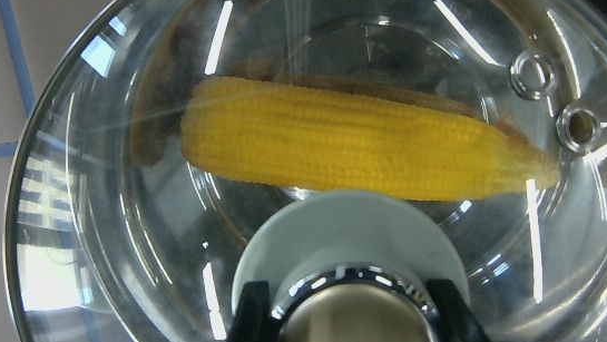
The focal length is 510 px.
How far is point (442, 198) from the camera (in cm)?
24.0
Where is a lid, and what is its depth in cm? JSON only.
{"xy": [391, 54], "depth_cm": 24.4}
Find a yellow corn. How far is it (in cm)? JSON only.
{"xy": [260, 132], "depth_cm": 23.7}
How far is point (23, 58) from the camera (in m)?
0.353
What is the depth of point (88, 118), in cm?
20.2
